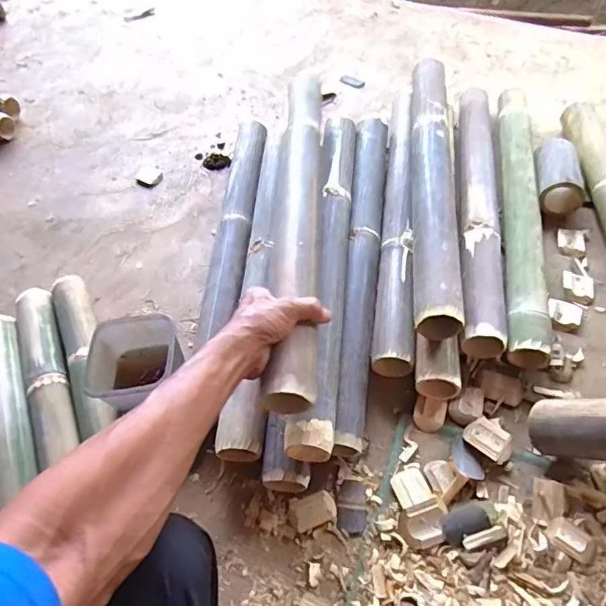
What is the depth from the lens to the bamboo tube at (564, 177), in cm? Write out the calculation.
Opposite edges: (553, 137), (564, 215)
Real size across the line of sight ~ 14.6 cm
Apparent size = sqrt((564 - 553)**2 + (215 - 137)**2) = 79 px
Focal length ~ 480 px
Distance = focal length * real size / apparent size = 480 * 14.6 / 79 = 88.7 cm
